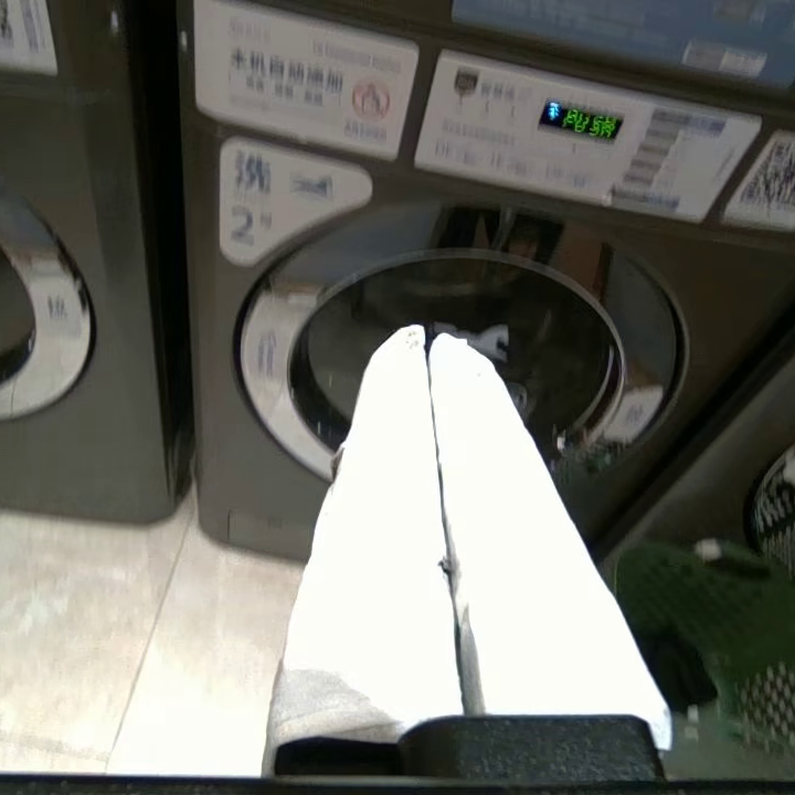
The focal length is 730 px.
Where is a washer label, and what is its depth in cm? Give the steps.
Pixel: (303, 78)
Opposite edges: (196, 54), (408, 102)
Apparent size = √((408 − 196)² + (102 − 54)²) = 217 px
Physical size ≈ 18.7 cm
Distance = focal length × physical size / apparent size = 730 × 18.7 / 217 = 62.9 cm
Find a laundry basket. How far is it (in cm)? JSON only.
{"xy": [788, 724], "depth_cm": 114.2}
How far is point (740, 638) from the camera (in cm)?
124.7
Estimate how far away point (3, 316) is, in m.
0.91
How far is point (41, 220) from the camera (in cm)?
78.8
